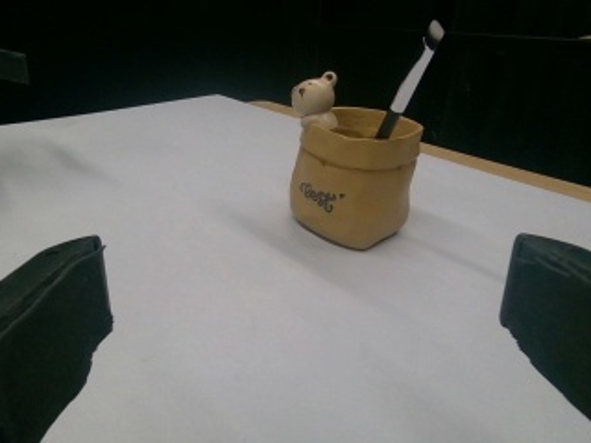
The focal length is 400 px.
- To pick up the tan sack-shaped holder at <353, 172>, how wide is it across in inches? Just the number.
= 3.0
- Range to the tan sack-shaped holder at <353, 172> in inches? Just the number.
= 9.6
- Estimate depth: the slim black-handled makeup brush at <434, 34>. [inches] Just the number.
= 6.9
